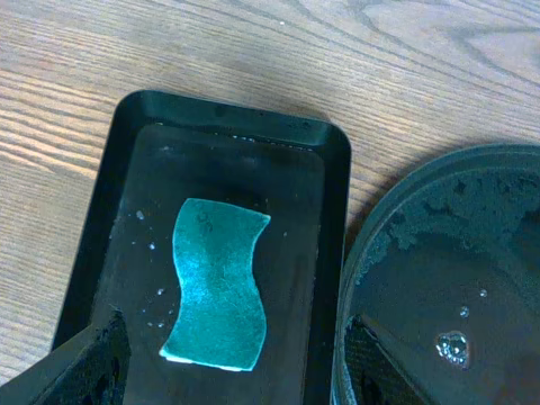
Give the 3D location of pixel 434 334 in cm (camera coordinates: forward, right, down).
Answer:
(30.4, 13.1, 10.6)

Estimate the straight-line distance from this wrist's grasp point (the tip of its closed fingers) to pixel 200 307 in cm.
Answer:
16.7

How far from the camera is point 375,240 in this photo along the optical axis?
1.031ft

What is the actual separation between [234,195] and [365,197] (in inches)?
4.53

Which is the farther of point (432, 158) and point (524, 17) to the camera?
point (524, 17)

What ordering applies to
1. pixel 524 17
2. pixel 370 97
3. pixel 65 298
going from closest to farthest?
1. pixel 65 298
2. pixel 370 97
3. pixel 524 17

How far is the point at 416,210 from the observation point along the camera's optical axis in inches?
12.94

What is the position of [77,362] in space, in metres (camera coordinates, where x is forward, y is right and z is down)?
(0.065, -0.036, 0.030)

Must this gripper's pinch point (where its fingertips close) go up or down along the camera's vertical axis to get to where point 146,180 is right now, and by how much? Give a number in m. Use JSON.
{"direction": "up", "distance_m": 0.052}

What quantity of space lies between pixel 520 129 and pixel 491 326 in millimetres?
193

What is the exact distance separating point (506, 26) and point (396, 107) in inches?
6.62

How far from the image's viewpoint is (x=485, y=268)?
32.6 centimetres

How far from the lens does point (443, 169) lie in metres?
0.33

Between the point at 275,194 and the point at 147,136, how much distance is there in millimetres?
120

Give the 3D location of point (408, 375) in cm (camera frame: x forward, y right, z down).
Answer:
(6.7, 2.4, 3.1)

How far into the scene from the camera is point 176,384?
26.3 cm

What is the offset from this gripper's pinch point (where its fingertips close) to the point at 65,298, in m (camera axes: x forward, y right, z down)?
(0.137, -0.127, 0.030)

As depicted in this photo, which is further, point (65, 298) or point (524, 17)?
point (524, 17)

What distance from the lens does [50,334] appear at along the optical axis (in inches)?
10.20

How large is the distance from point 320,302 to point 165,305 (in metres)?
0.12

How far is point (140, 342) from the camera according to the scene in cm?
26.6

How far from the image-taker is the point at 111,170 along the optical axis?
0.28 m

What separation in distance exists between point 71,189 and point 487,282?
0.36 metres

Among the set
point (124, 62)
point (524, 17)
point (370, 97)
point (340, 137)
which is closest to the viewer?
point (340, 137)

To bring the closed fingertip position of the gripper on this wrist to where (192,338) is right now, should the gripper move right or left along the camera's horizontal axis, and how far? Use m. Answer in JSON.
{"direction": "left", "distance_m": 0.044}

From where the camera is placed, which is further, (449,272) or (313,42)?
(313,42)

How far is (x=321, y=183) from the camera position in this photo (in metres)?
0.32
